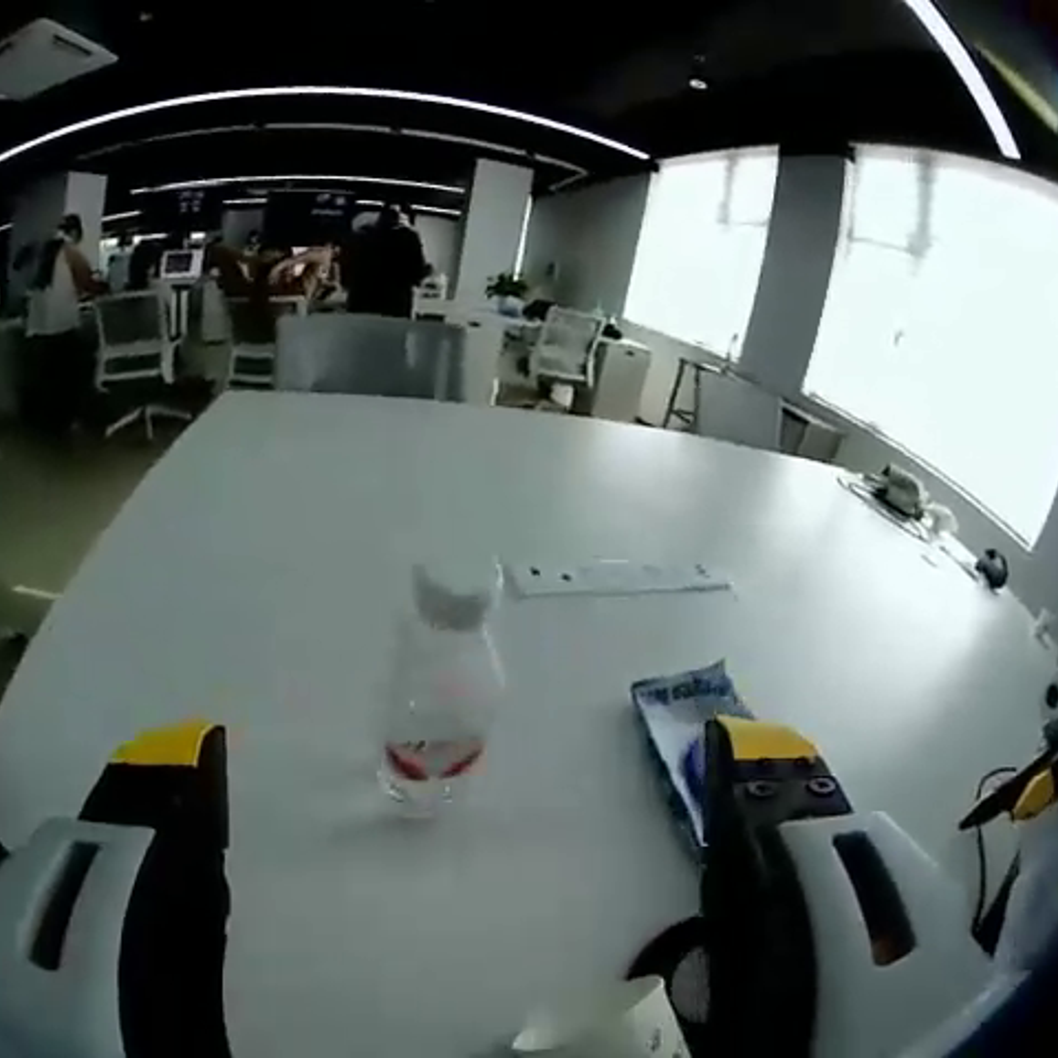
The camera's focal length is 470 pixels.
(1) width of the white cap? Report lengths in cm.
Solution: about 2.8 centimetres
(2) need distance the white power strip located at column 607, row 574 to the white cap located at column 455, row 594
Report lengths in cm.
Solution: about 37.2 centimetres
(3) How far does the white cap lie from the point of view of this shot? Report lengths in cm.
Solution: about 15.7 centimetres
